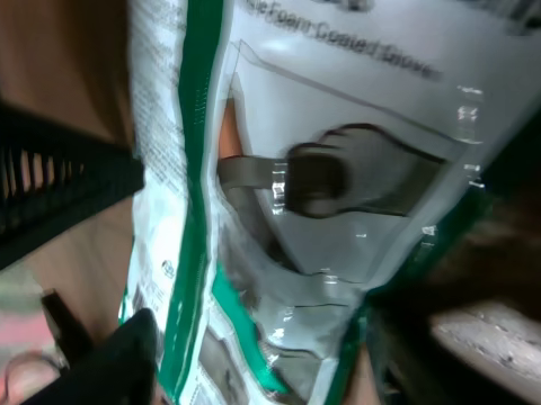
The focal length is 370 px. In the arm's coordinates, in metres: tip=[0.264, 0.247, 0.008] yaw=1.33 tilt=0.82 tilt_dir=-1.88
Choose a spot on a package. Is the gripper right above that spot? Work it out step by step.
Package: at (329, 110)
Where the gripper would land: (307, 300)
Offset right in the image ≈ 0.003 m
Offset up in the image ≈ 0.055 m
Image right, in the arm's axes = (cos(yaw), sin(yaw)) = (cos(1.33), sin(1.33)) = (0.238, 0.971)
Image up, in the arm's axes = (-sin(yaw), cos(yaw)) = (-0.971, 0.238)
Move = offset right · image right + offset up · image up = 0.003 · (0.238, 0.971) + 0.055 · (-0.971, 0.238) = (-0.053, 0.016) m
Target = tip + move = (0.264, 0.247) + (-0.053, 0.016) = (0.211, 0.263) m
Distance to move = √((-0.053)² + 0.016²) = 0.055 m
Lined up (within 0.02 m)? 0.055 ≥ 0.02, so no
